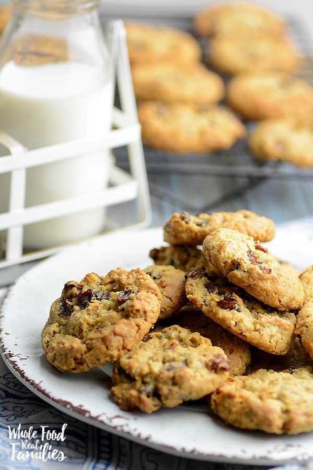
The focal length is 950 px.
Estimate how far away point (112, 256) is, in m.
0.525
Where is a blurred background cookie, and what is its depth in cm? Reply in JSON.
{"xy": [188, 127], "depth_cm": 65.1}
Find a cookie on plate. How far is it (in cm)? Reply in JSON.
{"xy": [99, 319], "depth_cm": 43.9}
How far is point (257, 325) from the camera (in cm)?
44.2
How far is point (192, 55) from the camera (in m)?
0.763
